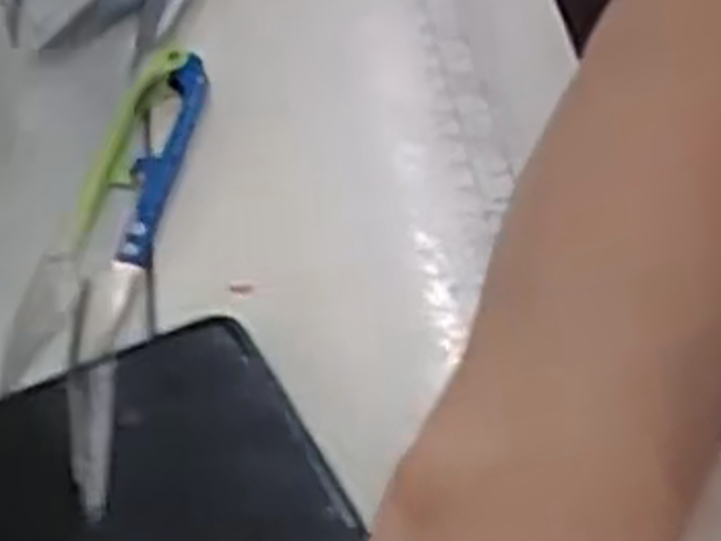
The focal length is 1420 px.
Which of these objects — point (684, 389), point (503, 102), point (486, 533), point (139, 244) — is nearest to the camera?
point (486, 533)

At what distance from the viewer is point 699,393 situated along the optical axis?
0.968 ft

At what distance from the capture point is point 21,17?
415mm

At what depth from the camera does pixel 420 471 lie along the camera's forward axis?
27.0 cm

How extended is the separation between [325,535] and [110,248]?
0.321ft

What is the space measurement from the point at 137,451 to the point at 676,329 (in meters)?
0.116

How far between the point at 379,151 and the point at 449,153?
0.068ft

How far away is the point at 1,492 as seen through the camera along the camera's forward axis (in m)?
0.303

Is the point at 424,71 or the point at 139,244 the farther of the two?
the point at 424,71

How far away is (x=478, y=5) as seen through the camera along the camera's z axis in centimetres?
43.3

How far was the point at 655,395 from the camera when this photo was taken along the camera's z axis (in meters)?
0.290

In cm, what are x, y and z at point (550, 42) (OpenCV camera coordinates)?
(5.6, -6.8, 42.3)

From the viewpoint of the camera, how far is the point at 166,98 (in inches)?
15.92

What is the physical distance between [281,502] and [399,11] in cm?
17.5

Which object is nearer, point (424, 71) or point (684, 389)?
point (684, 389)

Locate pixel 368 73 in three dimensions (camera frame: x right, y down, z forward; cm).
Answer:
(0.2, -5.7, 41.0)

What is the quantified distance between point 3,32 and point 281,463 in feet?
0.537

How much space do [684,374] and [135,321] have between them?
139 mm

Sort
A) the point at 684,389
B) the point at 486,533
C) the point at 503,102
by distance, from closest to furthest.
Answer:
the point at 486,533 < the point at 684,389 < the point at 503,102

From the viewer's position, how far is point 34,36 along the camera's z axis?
423 mm

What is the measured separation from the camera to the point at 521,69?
413 mm

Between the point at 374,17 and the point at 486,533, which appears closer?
the point at 486,533

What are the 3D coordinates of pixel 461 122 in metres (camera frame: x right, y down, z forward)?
(0.028, -0.041, 0.389)
